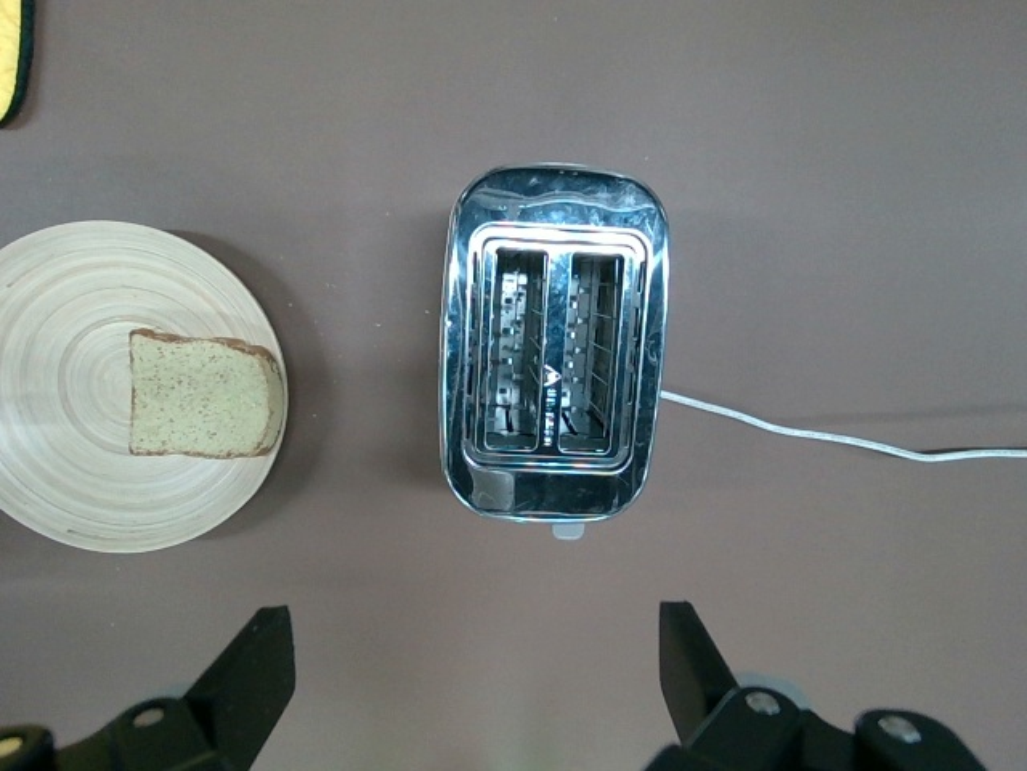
the toaster max extent (cm):
24.7
the toaster measured width (cm):
15.4
Euclidean the plate located at (81, 281)–the toaster located at (554, 285) (cm):
44.7
